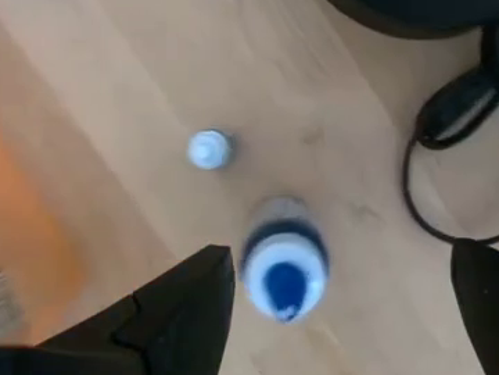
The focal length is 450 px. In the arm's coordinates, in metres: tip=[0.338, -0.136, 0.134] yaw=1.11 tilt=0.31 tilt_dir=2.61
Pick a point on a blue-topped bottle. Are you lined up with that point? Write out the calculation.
Blue-topped bottle: pixel (282, 272)
Where the gripper would land: (313, 198)
Error right in the picture ≈ -0.016 m
Error up in the picture ≈ -0.018 m
Picture right, in the arm's axes = (cos(yaw), sin(yaw)) = (cos(1.11), sin(1.11)) = (0.445, 0.896)
Picture up, in the arm's axes = (-sin(yaw), cos(yaw)) = (-0.896, 0.445)
Move = error right × picture right + error up × picture up = -0.016 × (0.445, 0.896) + (-0.018) × (-0.896, 0.445) = (0.009, -0.022) m
Target = tip + move = (0.338, -0.136) + (0.009, -0.022) = (0.347, -0.158) m
Distance to move = √(0.009² + (-0.022)²) = 0.024 m
Lined up (within 0.02 m)? 0.024 ≥ 0.02, so no
